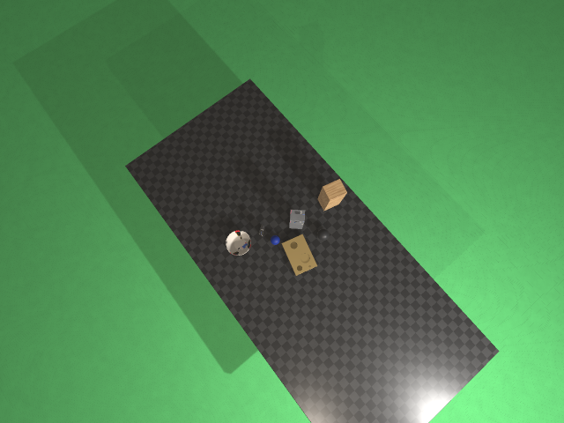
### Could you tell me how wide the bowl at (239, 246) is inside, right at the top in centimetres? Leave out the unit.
10.0

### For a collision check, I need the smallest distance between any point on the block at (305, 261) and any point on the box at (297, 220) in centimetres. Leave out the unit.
2.6

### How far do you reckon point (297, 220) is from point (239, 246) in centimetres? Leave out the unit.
30.2

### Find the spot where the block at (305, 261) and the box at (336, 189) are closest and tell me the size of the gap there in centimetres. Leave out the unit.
14.2

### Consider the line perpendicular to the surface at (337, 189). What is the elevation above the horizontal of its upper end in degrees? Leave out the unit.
90

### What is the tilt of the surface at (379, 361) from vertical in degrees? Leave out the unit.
90

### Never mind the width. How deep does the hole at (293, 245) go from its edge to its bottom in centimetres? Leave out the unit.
1.7

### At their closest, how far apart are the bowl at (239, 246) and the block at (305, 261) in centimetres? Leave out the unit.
12.6

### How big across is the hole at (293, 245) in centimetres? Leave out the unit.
2.9

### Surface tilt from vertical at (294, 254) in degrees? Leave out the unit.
90

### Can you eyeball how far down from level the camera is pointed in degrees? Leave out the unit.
77

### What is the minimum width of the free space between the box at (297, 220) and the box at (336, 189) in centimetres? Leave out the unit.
9.9

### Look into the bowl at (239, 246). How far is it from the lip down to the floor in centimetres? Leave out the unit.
5.0

